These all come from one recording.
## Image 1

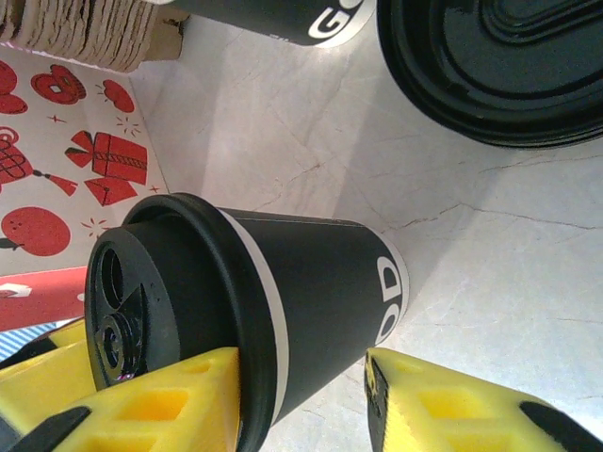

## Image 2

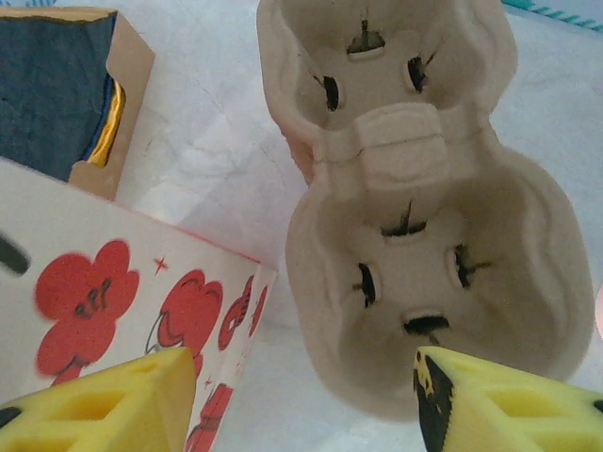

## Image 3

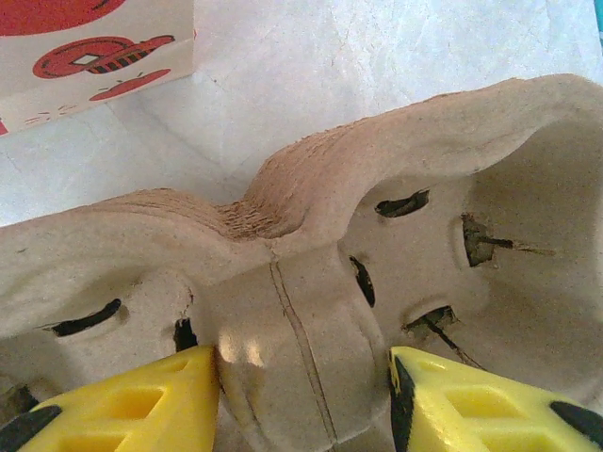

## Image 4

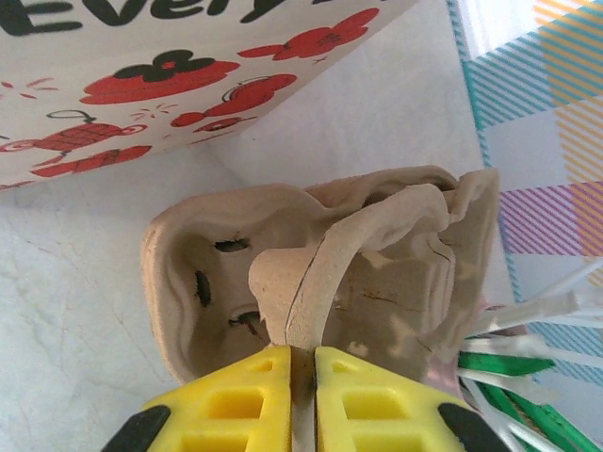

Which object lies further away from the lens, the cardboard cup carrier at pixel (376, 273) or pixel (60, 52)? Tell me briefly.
The cardboard cup carrier at pixel (376, 273).
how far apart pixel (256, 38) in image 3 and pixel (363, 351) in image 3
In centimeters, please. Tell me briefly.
19.4 centimeters or so.
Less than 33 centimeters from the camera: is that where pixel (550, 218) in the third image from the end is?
yes
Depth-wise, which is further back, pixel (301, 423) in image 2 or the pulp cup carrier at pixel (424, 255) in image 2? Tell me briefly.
Pixel (301, 423) in image 2 is further away.
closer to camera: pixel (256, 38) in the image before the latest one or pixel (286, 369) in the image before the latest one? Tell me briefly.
Pixel (286, 369) in the image before the latest one is the nearer one.
